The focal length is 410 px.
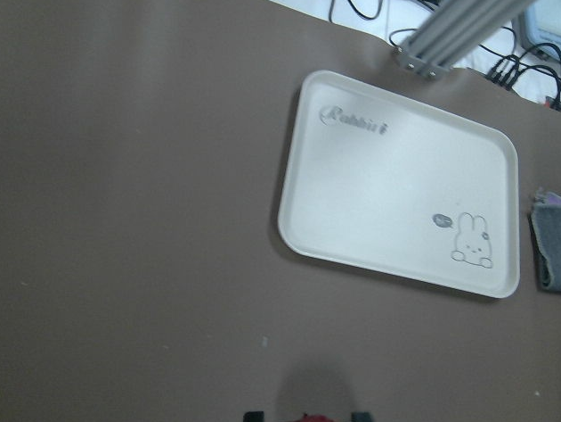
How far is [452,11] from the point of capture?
0.448m

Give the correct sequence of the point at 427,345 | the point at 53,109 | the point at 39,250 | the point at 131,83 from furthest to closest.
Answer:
the point at 427,345 → the point at 131,83 → the point at 53,109 → the point at 39,250

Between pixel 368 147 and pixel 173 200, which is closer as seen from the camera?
pixel 173 200

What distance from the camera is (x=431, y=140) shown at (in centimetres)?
51.7

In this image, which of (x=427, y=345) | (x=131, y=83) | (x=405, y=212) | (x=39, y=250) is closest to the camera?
(x=39, y=250)

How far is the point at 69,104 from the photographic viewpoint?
38.5 cm

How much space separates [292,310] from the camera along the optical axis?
40.2cm

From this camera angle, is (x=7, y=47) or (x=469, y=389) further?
(x=469, y=389)

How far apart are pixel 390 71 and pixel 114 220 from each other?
376 mm

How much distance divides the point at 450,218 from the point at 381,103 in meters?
0.161

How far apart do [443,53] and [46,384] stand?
529 mm

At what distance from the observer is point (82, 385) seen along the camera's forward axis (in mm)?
328

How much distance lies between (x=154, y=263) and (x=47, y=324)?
0.312 ft

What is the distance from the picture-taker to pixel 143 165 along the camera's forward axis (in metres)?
0.392

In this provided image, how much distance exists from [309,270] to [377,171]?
14.6cm

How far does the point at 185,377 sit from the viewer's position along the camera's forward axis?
355 mm

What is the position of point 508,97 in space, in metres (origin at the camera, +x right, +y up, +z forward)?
(0.322, 0.160, 0.587)

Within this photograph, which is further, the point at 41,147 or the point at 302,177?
the point at 302,177

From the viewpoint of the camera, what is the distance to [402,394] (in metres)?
0.416

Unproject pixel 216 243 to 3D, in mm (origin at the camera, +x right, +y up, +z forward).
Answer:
(-61, -31, 395)

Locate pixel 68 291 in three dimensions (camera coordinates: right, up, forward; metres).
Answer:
(-0.177, -0.067, 0.343)

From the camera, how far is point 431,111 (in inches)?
20.63

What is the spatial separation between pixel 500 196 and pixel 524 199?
42 mm
